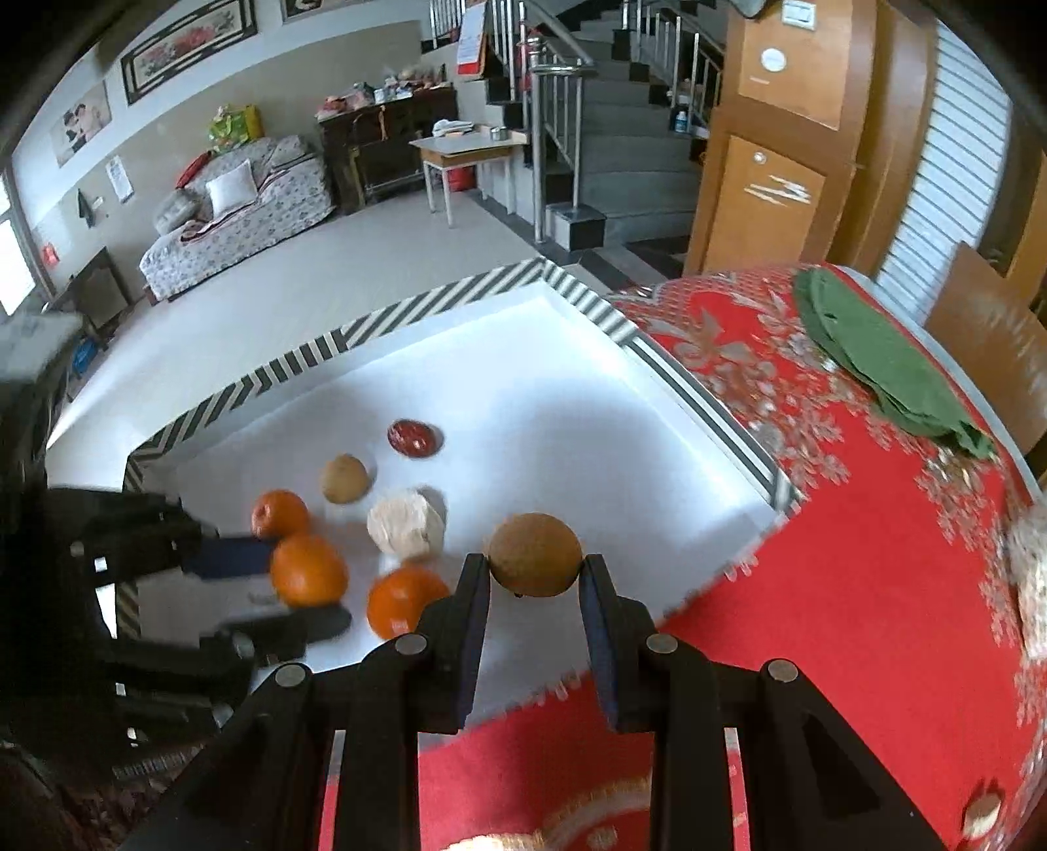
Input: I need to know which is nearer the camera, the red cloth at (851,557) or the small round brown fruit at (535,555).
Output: The small round brown fruit is nearer.
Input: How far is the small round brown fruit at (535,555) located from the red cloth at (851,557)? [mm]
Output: Close to 188 mm.
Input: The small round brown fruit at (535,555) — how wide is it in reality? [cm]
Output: 2.8 cm or so.
